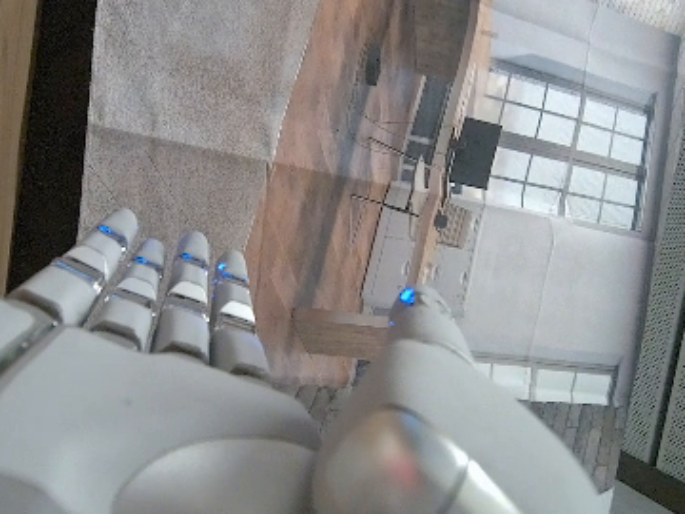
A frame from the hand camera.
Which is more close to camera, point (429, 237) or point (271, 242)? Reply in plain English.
Point (271, 242) sits closer.
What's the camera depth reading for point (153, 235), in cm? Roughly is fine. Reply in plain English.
42 cm from the camera.
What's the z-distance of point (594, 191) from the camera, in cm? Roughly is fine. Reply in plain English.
That's 65 cm.
